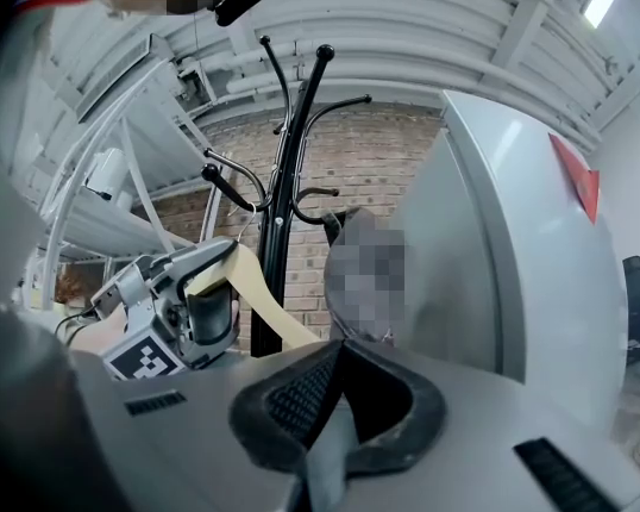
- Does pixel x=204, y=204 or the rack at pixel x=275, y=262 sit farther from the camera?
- Pixel x=204, y=204.
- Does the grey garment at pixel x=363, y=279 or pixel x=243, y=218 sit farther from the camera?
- Pixel x=243, y=218.
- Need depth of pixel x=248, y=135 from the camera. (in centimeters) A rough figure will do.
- Roughly 106 cm.
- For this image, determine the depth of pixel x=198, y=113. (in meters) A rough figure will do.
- Roughly 1.01 m.
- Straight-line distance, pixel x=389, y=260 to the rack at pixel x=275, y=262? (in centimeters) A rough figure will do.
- Roughly 17 cm.
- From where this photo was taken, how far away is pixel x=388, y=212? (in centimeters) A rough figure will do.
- Roughly 79 cm.
